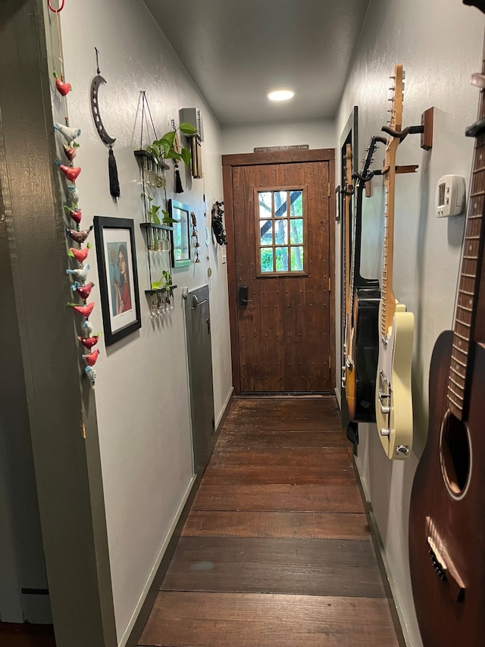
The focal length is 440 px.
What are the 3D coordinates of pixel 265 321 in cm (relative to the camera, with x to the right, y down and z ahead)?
(21, -1, 407)

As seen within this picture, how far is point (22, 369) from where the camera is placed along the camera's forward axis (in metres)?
1.47

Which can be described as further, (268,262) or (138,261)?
(268,262)

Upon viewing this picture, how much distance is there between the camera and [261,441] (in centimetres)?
321

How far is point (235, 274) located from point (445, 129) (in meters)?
3.03

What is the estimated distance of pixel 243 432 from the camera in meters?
3.36

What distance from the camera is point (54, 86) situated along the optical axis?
43.9 inches

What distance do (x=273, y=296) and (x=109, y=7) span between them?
9.07 feet

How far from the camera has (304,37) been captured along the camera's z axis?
7.36ft

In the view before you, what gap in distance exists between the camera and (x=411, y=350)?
1217 millimetres

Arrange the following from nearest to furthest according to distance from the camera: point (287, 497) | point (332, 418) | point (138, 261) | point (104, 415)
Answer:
point (104, 415) < point (138, 261) < point (287, 497) < point (332, 418)

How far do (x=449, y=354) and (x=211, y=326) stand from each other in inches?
93.2

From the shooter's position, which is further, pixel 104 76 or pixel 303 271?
pixel 303 271

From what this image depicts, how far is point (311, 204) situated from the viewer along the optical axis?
3877mm

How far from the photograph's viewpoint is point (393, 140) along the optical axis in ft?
4.19

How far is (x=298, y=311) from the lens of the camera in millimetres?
4027

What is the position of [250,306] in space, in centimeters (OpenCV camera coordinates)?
(7, -15, 407)

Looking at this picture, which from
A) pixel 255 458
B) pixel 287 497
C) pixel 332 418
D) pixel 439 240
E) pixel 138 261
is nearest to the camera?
pixel 439 240

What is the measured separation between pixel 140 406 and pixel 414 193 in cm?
121

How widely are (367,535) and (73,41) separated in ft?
7.51

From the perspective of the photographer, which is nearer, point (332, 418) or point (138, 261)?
point (138, 261)

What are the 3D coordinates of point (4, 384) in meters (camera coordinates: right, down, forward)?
(-0.80, 0.20, 1.49)

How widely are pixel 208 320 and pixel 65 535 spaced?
1.83m
